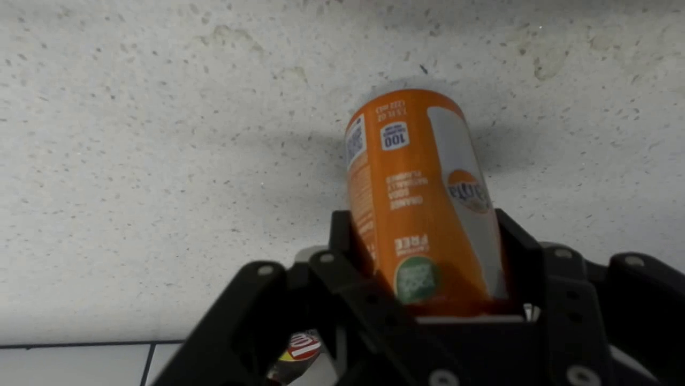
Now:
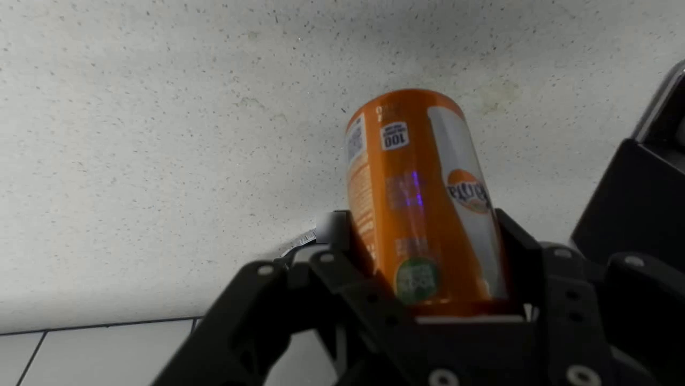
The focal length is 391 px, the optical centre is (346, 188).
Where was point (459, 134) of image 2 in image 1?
moved
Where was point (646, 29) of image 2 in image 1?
out of view
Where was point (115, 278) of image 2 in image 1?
[24, 298]
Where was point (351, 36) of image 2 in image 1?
out of view
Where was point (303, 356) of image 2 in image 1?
out of view
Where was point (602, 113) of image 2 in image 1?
out of view
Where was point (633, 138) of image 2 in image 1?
out of view
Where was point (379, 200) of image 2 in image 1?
moved
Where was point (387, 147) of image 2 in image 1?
moved
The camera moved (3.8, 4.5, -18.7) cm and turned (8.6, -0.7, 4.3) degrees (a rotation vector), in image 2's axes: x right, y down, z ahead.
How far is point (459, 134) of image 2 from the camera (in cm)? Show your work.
Match in image 1: it moved, so can't triangulate
Depth by eye: about 15.8 cm
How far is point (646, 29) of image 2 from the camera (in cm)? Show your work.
Match in image 1: out of view, so can't triangulate
Depth by eye: about 35.7 cm
